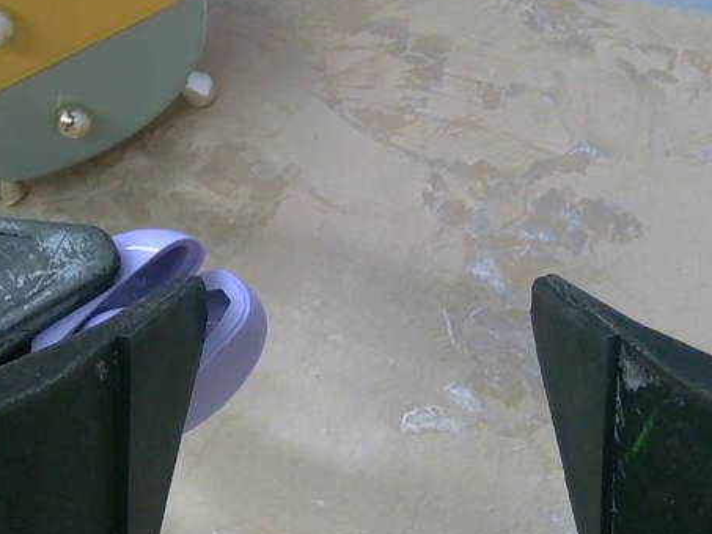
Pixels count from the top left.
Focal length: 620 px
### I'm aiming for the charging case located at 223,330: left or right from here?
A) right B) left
B

